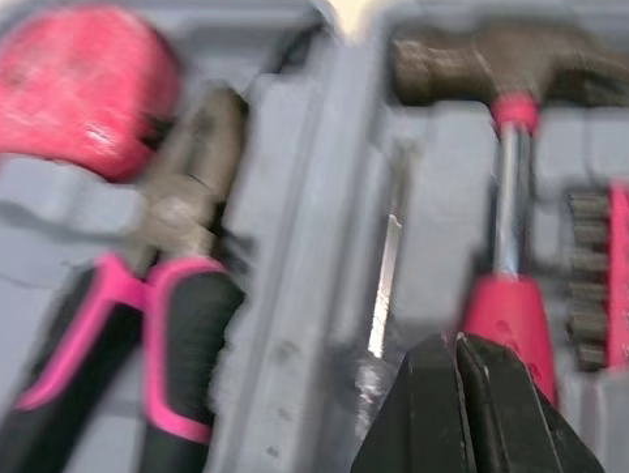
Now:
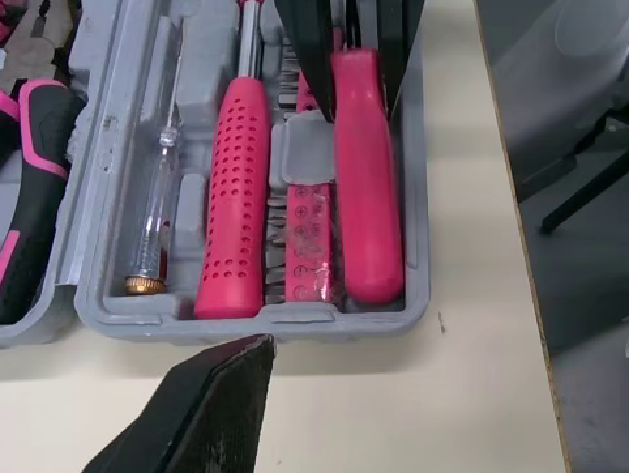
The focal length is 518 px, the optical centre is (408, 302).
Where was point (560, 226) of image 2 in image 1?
out of view
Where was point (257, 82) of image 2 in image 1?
[531, 285]
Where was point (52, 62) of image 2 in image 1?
[201, 220]
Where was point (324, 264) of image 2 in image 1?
out of view
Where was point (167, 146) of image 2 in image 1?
[371, 393]
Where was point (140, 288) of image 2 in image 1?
out of view
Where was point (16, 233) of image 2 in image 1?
out of view
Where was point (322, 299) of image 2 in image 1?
out of view
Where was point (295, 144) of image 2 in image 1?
[615, 436]
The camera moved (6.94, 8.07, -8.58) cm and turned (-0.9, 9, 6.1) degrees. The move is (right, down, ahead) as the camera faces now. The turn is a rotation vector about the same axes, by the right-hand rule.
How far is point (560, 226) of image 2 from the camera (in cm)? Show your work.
Match in image 1: out of view, so can't triangulate
Depth ≈ 97.4 cm
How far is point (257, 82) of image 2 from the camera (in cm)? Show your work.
Match in image 1: (531, 285)
Lens distortion: small
Corrected for the turn = (531, 285) rotated by (0.9, -9, -6.1) degrees = (445, 269)
Parallax in x = 445 − 257 = 188 px
Pixels from centre = 445 − 408 = 37 px
Depth = (focal length × move right − pixels from centre × move ahead) ÷ parallax = (518 × 6.94 − 37 × (-8.58)) ÷ 188 = (3594.92 − (-317.46)) ÷ 188 = 3912.38 ÷ 188 = 20.8 cm
